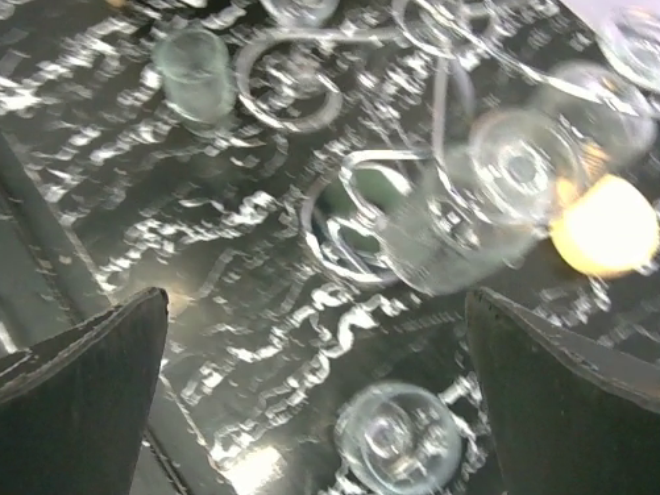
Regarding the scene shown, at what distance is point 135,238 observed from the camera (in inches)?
22.18

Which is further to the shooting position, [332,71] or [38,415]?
[332,71]

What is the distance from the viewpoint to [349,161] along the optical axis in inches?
23.91

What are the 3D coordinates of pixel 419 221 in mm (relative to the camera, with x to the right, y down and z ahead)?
(51, -15, 293)

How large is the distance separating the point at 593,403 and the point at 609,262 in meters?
0.53

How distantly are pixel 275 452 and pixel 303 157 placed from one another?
1.058 feet

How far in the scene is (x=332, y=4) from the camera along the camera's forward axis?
0.68 metres

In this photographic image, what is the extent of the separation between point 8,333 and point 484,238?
19.35 inches

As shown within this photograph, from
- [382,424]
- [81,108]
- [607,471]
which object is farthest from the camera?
[81,108]

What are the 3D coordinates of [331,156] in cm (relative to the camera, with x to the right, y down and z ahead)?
(0.1, -10.8, 60.8)

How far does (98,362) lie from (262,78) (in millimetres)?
587

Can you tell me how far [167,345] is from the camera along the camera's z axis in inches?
20.84

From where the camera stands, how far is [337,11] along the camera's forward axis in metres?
0.68

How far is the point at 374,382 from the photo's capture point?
529 mm

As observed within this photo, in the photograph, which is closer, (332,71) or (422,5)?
(332,71)

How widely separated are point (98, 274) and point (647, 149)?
0.67 meters

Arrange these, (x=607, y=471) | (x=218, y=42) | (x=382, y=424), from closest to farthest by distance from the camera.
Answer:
(x=607, y=471) < (x=382, y=424) < (x=218, y=42)

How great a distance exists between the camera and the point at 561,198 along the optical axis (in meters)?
0.23

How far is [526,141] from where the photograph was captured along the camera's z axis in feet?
0.79

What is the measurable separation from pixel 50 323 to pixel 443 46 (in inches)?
22.52

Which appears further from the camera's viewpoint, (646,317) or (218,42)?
(646,317)

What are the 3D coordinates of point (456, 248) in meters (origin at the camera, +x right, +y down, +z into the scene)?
(0.068, 0.000, 0.279)

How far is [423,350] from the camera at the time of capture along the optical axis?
0.54 m
